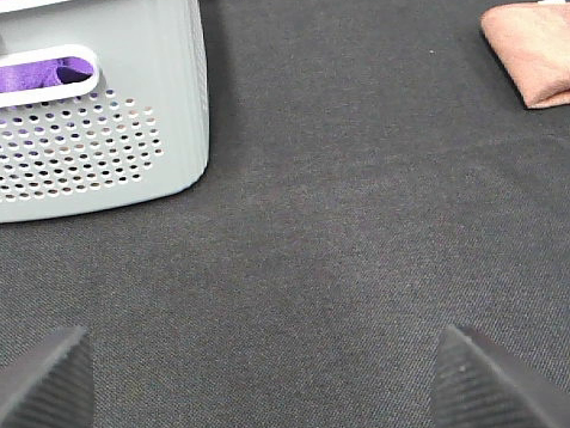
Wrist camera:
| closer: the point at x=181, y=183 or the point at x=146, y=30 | point at x=146, y=30 |
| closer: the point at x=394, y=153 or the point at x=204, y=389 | point at x=204, y=389 |
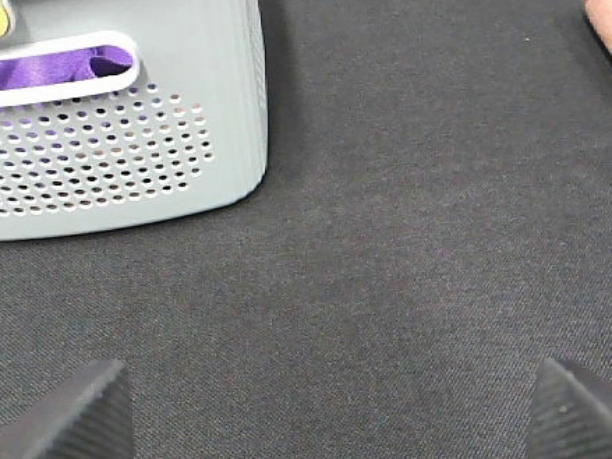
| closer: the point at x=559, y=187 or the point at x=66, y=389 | point at x=66, y=389 |
